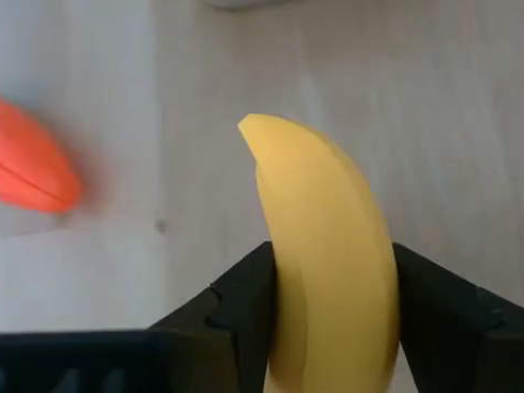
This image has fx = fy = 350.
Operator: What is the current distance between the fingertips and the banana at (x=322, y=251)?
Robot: 1.3 inches.
